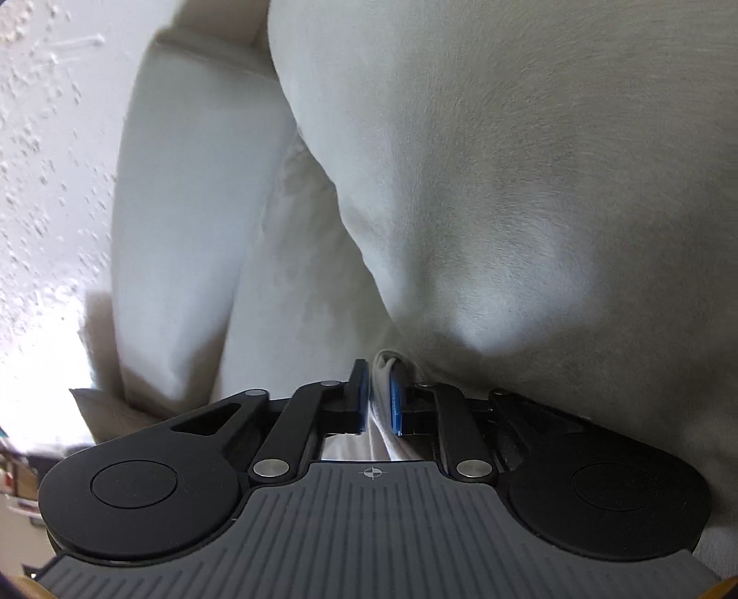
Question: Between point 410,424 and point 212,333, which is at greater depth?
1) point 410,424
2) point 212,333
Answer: 2

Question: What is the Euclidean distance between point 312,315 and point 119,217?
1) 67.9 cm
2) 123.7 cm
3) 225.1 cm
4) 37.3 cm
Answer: 4

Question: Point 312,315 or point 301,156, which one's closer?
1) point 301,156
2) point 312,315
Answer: 2

